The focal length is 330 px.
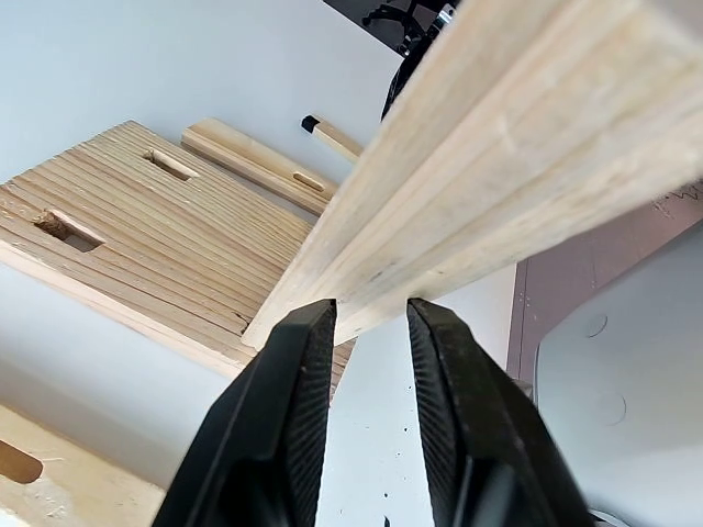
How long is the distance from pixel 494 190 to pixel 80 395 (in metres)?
0.217

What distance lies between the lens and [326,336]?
0.081 metres

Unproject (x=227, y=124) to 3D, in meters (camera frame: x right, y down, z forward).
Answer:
(-0.135, -0.162, 0.334)

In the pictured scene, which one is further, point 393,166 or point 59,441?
point 59,441

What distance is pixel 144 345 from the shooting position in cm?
19.8

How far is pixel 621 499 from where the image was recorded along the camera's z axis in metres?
0.174

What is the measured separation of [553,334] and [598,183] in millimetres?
240

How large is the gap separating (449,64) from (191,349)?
19.7 centimetres

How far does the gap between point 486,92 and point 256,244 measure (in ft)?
0.696

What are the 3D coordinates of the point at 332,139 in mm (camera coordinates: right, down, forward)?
(-34, -164, 373)

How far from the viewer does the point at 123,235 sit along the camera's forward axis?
20.5 centimetres

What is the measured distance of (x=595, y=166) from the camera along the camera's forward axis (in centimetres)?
6.1

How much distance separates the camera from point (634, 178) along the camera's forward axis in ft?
0.198

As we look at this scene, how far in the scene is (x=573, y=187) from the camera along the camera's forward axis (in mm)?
63

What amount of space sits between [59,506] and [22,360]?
7.7 cm

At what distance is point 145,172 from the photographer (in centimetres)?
23.6

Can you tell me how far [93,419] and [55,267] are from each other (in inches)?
3.33

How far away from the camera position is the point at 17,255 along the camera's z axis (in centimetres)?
18.0

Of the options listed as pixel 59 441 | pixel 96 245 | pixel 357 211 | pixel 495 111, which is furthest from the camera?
pixel 96 245

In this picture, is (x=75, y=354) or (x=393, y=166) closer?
(x=393, y=166)

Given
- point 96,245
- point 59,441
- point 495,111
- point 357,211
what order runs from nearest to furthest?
point 495,111 < point 357,211 < point 59,441 < point 96,245

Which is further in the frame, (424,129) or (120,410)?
(120,410)

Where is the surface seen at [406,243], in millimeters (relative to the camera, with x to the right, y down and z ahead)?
(11, -10, 80)
